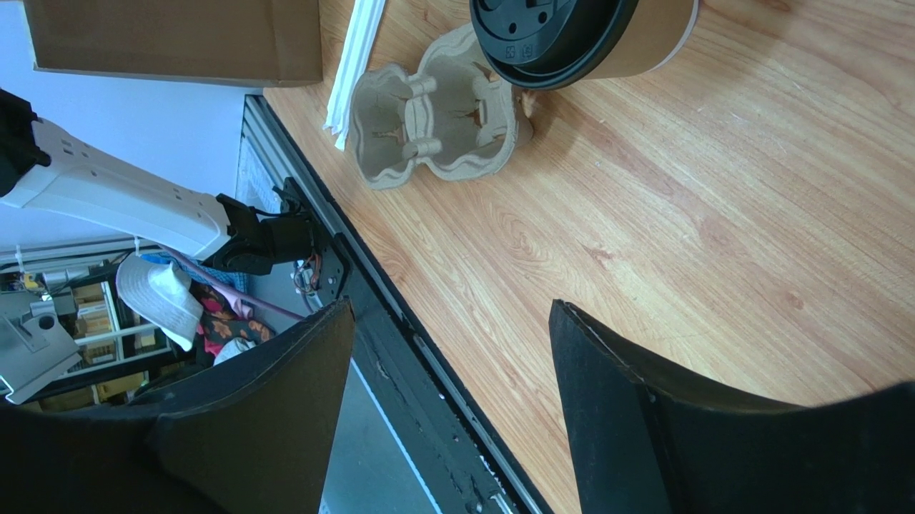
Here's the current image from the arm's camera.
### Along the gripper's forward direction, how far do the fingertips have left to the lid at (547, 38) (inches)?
Approximately 4.4 in.

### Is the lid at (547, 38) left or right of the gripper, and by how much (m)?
Right 0.041 m.

